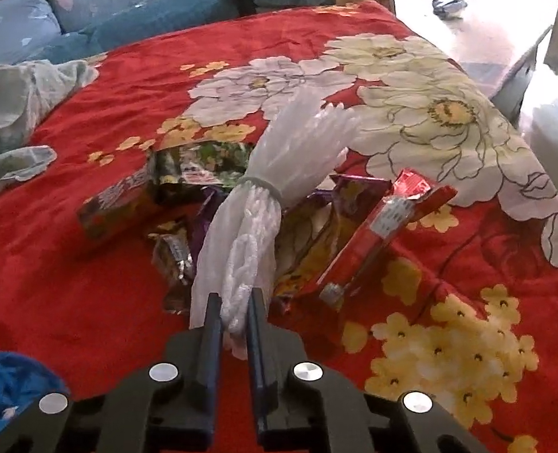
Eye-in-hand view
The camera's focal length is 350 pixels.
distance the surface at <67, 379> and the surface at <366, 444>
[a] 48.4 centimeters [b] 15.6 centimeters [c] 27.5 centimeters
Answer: b
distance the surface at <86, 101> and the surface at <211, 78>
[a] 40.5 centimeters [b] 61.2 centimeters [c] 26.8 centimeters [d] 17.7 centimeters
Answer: d
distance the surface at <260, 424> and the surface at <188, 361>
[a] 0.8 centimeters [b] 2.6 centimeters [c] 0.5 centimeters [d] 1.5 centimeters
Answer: b
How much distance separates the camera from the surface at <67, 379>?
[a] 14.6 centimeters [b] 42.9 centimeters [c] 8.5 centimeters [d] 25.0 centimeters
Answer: a
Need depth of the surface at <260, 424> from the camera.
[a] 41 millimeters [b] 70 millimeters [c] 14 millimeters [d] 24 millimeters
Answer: b
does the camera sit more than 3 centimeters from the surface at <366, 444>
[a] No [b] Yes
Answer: b
